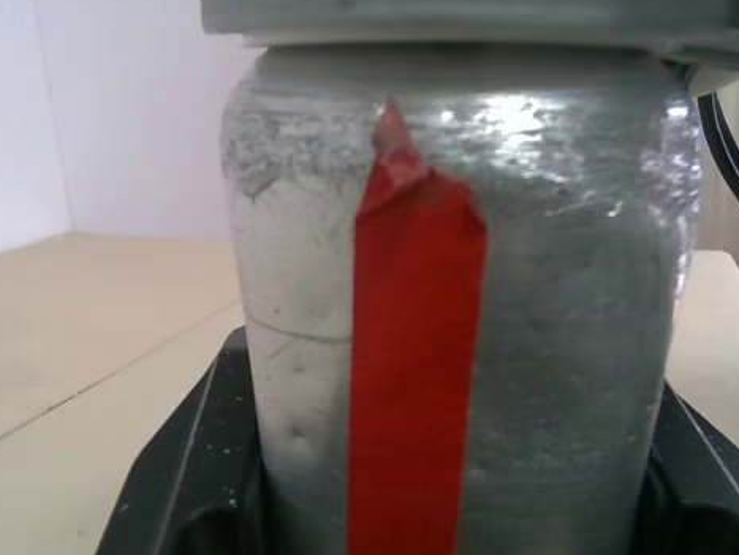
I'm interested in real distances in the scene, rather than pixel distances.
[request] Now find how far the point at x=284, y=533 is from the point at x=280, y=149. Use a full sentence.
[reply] Going straight from the point at x=280, y=149 to the point at x=284, y=533 covers 1.5 inches.
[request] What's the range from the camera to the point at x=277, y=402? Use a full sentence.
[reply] The distance between the camera and the point at x=277, y=402 comes out to 2.4 inches.
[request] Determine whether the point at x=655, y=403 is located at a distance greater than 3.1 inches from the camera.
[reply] No.
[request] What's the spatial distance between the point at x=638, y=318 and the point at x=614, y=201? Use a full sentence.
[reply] Between the point at x=638, y=318 and the point at x=614, y=201, the distance is 0.4 inches.
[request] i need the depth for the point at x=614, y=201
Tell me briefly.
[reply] The depth of the point at x=614, y=201 is 2.2 inches.
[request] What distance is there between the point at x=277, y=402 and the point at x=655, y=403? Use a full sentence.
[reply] Measured point to point, the point at x=277, y=402 and the point at x=655, y=403 are 1.5 inches apart.
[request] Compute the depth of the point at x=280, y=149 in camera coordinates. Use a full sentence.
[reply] The point at x=280, y=149 lies at roughly 2.3 inches from the camera.
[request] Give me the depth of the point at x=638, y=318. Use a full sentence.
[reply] In this image, the depth of the point at x=638, y=318 is roughly 2.2 inches.
